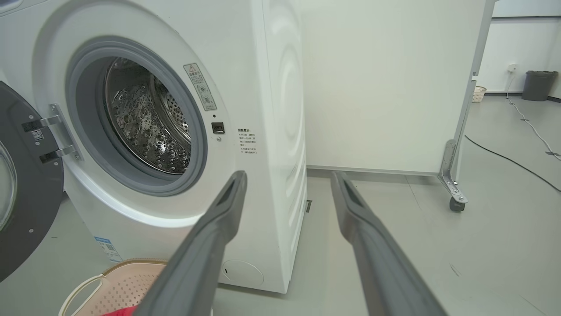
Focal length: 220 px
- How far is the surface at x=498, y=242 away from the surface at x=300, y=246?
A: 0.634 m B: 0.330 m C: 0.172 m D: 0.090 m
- A
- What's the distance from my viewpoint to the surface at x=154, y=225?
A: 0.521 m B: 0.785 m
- A
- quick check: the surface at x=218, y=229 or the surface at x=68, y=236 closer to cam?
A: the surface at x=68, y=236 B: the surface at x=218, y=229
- B
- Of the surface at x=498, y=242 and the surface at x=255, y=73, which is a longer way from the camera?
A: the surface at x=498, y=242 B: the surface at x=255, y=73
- A
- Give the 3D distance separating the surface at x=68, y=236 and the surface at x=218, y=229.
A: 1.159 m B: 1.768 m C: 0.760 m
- A
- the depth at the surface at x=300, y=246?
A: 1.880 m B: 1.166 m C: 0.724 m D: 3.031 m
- C
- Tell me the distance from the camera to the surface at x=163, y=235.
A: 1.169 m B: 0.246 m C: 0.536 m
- C
